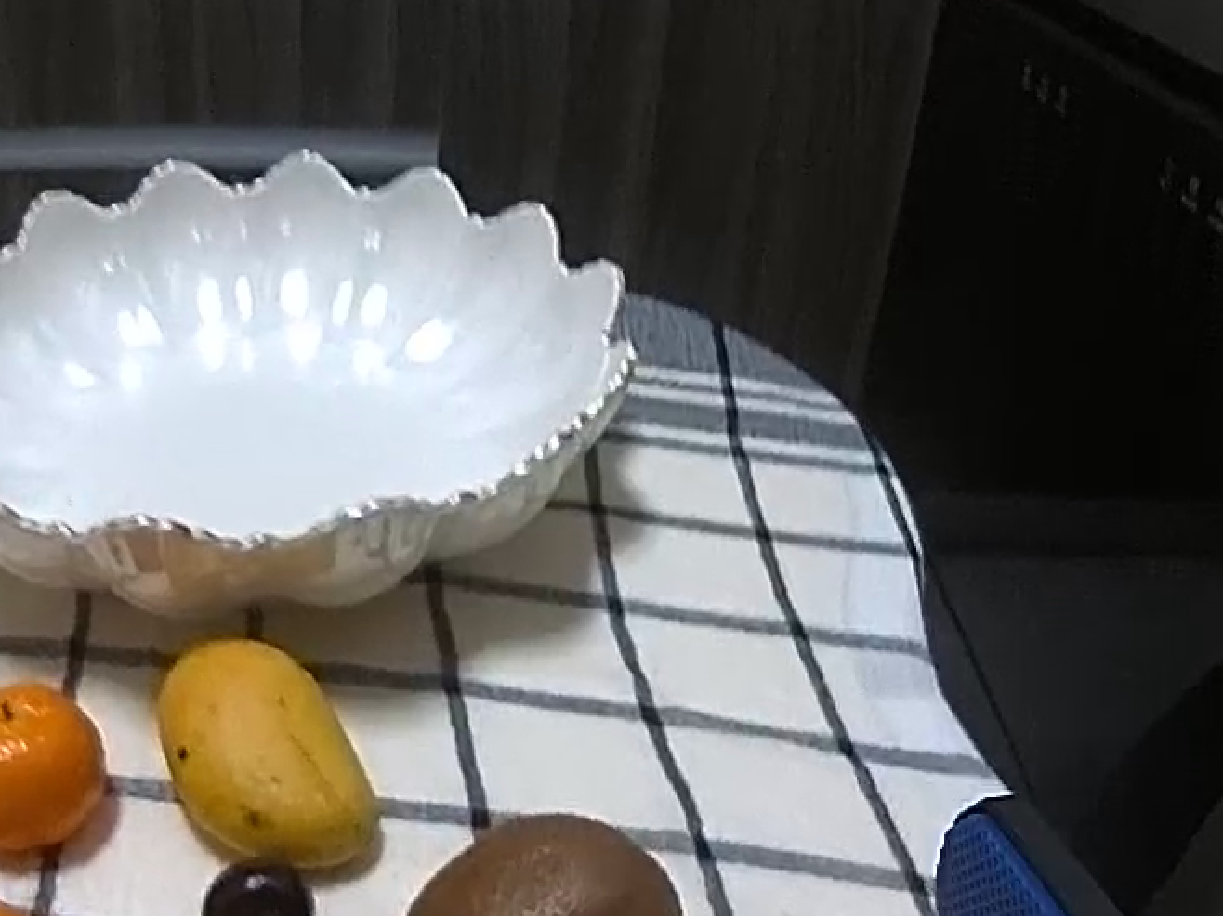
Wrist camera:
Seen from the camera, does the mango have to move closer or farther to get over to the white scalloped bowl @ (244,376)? Farther
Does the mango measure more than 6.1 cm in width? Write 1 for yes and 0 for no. 0
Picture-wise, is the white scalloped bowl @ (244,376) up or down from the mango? Up
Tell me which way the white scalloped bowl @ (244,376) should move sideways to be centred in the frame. Right
